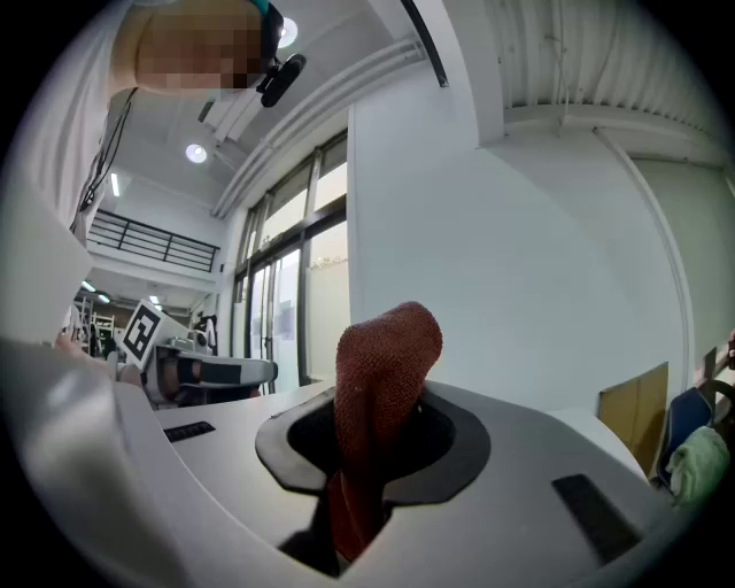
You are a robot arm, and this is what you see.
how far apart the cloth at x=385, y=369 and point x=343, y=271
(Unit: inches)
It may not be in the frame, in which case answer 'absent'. 66.5 inches.
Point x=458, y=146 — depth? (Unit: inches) 38.4 inches.
